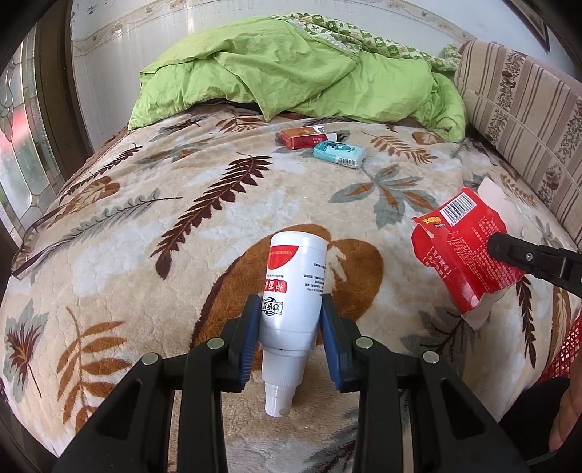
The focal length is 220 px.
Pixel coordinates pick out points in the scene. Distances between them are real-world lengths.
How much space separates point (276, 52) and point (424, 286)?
576mm

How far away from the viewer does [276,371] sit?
95mm

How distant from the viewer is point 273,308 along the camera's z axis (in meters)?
0.100

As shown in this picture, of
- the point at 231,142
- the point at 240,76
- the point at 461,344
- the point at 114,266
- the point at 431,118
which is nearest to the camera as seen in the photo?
the point at 461,344

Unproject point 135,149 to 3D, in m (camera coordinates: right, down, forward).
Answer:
(-0.360, -0.217, 0.396)

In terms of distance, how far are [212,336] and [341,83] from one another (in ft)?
2.112

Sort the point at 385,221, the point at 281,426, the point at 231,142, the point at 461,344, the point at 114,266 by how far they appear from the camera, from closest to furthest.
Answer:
the point at 281,426, the point at 461,344, the point at 114,266, the point at 385,221, the point at 231,142

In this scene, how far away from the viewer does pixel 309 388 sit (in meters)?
0.110

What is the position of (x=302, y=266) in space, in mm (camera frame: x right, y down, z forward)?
(6, 11, 103)

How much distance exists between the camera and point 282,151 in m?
0.337

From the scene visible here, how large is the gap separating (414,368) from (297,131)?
0.393 metres

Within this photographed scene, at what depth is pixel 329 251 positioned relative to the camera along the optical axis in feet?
0.621

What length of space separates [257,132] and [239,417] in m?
0.441

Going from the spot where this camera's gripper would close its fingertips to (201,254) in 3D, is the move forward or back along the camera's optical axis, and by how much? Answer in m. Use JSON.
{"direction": "forward", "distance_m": 0.050}

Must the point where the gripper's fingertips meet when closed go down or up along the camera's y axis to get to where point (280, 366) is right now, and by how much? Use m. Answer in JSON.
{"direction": "down", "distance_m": 0.024}

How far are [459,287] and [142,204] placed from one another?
1.082ft

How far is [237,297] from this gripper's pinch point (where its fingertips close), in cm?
4.3

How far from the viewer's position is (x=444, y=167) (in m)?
0.338

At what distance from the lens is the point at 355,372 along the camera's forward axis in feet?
0.218

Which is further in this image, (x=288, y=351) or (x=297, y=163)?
(x=297, y=163)

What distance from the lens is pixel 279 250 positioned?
0.107m

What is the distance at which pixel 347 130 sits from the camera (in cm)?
42.7

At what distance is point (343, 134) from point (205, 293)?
1.336 ft

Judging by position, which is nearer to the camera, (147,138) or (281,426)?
(281,426)

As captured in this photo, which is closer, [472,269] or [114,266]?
[472,269]

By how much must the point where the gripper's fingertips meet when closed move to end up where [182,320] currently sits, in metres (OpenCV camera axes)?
(-0.075, 0.019, 0.005)

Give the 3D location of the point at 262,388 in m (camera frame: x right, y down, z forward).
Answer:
(-0.016, 0.085, 0.109)
